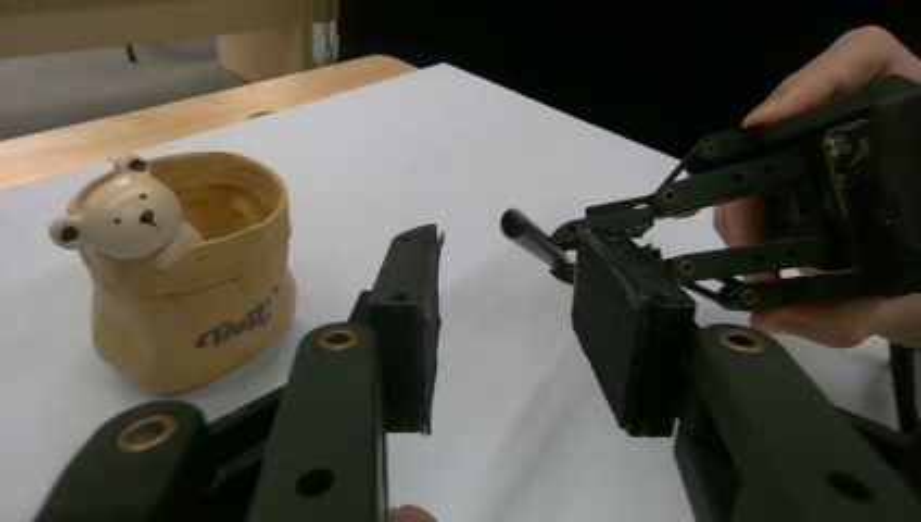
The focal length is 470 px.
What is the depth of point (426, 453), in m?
0.206
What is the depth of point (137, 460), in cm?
5.3
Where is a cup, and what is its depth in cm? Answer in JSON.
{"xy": [190, 294], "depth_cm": 17.5}
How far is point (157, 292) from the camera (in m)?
0.169
